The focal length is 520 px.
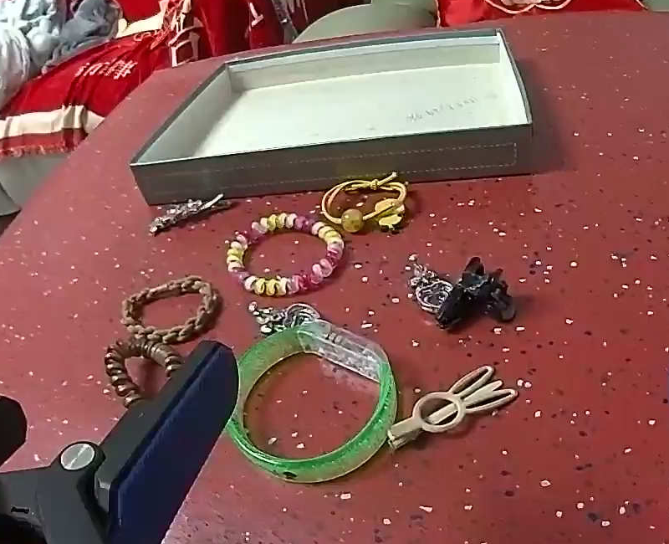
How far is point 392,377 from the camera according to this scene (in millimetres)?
208

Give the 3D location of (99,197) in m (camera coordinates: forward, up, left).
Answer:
(0.423, 0.058, 0.212)

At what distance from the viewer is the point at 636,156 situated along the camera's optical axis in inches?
11.70

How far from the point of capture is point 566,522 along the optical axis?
154 mm

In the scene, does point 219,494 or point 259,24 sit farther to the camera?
point 259,24

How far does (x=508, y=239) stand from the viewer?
0.27 m

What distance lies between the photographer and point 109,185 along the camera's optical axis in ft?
1.43

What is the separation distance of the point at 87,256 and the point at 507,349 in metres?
0.30

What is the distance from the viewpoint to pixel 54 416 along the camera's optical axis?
24.6 cm

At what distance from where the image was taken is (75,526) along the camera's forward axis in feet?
0.20

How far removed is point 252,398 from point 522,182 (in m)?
0.21

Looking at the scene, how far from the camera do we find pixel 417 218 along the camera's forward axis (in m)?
0.30

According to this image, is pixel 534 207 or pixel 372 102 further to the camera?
pixel 372 102

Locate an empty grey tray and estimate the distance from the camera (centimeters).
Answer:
[333,164], 32.9 centimeters

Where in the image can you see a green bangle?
[316,415]

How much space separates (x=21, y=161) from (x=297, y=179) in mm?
1261

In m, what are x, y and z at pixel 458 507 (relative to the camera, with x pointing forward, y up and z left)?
(0.171, -0.087, -0.041)

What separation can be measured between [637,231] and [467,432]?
0.15 metres

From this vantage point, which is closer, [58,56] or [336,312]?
[336,312]

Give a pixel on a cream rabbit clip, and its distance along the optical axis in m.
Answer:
[458,402], 0.199 m
